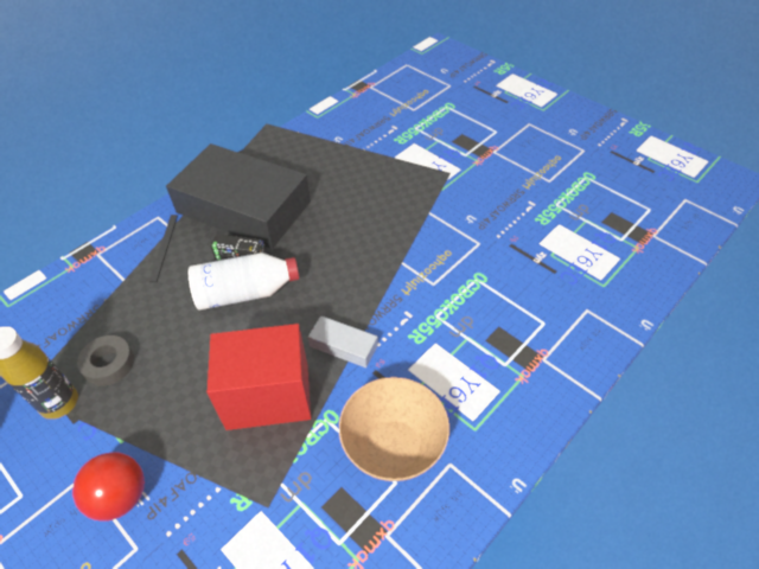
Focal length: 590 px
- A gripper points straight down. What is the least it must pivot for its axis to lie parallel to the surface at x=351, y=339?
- Roughly 90 degrees.
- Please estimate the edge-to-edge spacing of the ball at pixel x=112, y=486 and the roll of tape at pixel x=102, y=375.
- Roughly 11.2 cm.
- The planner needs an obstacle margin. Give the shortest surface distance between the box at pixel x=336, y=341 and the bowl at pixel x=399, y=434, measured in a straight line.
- Roughly 5.5 cm.
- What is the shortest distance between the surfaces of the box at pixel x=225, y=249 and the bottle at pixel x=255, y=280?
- Roughly 0.8 cm.
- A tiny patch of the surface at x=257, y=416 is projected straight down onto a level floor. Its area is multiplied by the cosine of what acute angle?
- Roughly 90 degrees.
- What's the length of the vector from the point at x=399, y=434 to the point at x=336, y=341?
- Roughly 13.6 cm.
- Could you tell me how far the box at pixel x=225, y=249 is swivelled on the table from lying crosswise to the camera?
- Roughly 11 degrees.
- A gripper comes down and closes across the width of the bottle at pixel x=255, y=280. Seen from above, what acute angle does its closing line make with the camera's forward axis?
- Roughly 14 degrees.
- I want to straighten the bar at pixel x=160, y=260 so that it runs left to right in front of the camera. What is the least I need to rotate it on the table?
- Roughly 89 degrees.
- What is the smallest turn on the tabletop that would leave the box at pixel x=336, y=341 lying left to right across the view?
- Roughly 24 degrees.
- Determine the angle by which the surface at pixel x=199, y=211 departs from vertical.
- Roughly 0 degrees.
